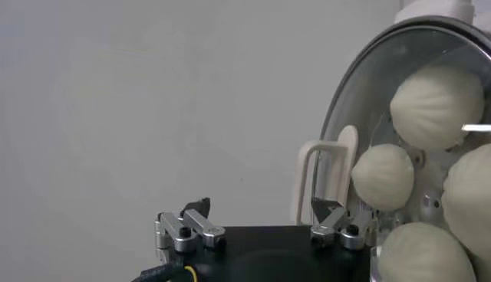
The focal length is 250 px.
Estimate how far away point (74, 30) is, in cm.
54.5
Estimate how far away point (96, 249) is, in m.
0.584
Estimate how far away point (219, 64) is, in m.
0.563
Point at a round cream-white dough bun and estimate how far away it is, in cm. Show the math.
Position in the image: (437, 103)
Endpoints: (436, 66), (436, 149)
Size in the image = 149 - 66 = 83 px
Physical size ≈ 7.3 cm
Distance from the camera = focal length × physical size / size in the image = 250 × 7.3 / 83 = 22.0 cm
